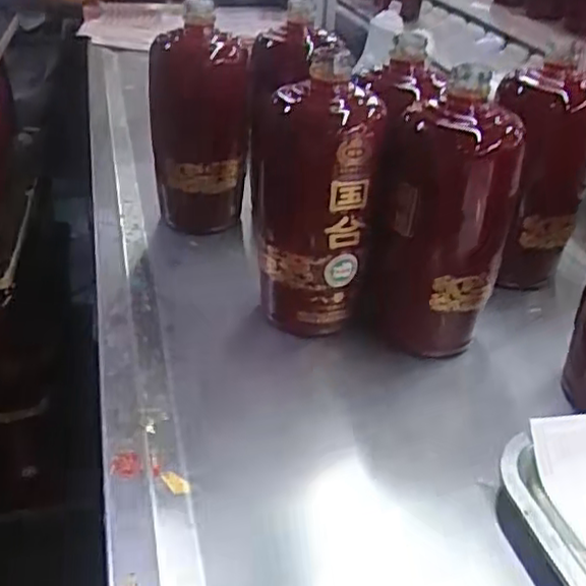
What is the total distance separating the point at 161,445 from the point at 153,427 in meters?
0.014

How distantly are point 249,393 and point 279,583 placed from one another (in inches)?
5.60

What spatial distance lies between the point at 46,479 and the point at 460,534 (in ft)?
2.981

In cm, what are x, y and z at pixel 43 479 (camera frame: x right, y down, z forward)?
(-39.5, 29.5, 112.7)

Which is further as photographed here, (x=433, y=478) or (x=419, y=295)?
(x=419, y=295)

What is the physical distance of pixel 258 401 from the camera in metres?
0.459

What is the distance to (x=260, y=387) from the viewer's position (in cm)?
47.0

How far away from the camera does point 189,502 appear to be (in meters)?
0.388

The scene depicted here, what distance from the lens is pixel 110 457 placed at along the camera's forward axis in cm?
40.2

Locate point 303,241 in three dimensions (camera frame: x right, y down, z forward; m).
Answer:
(0.008, -0.036, 0.506)

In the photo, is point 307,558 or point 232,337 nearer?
point 307,558

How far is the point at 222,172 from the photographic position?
625 mm

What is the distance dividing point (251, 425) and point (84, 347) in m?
0.675

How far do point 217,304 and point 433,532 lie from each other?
23.7 cm

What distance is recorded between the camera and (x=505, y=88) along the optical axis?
1.821ft

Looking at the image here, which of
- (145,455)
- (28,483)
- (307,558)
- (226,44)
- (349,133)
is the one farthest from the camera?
(28,483)

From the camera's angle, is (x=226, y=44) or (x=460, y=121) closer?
(x=460, y=121)

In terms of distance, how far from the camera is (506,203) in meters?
0.472

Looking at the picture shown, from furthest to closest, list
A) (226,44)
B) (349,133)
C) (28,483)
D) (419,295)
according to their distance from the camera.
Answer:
(28,483)
(226,44)
(419,295)
(349,133)

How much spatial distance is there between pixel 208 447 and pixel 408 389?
14.0 centimetres

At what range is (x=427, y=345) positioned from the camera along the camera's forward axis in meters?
0.504

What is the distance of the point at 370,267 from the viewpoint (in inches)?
19.37

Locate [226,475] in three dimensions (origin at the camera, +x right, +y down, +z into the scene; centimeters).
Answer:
(-3.8, 10.3, 40.4)
